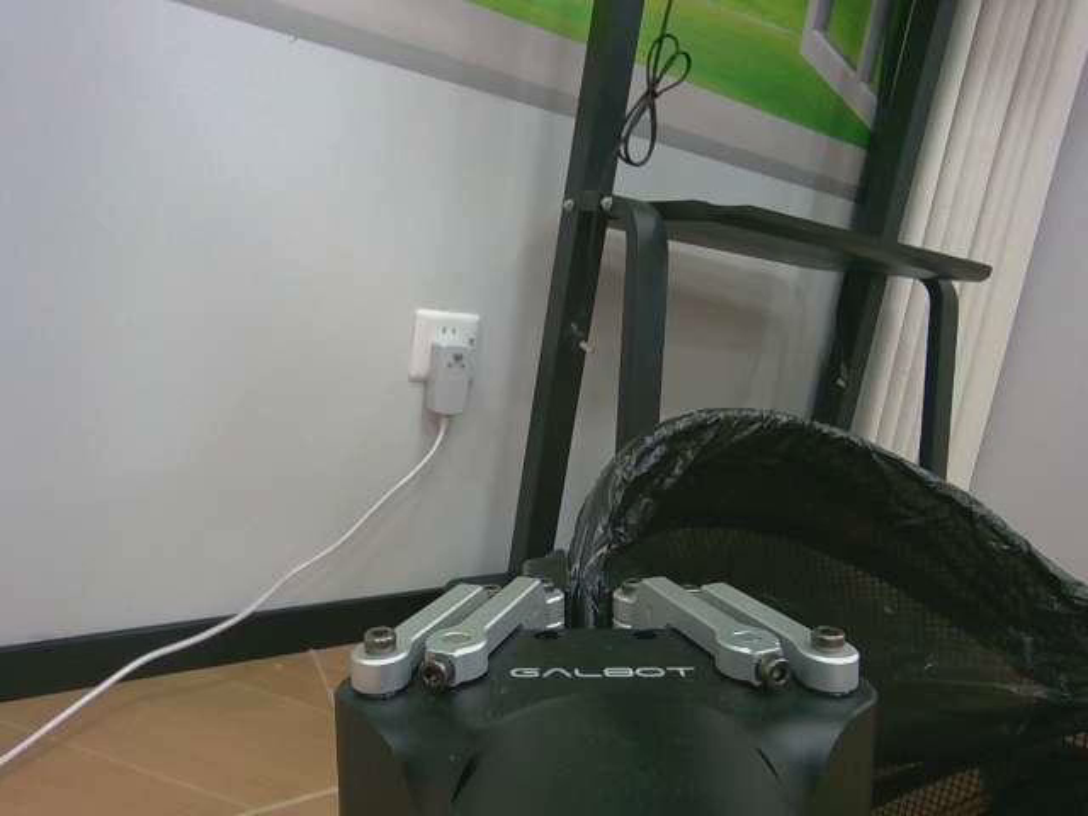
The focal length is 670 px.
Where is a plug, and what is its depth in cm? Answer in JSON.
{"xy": [451, 361], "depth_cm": 79.2}
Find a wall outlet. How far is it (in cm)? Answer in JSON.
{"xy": [436, 327], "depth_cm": 80.3}
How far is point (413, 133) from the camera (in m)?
0.737
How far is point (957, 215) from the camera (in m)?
1.062
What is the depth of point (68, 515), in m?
0.663
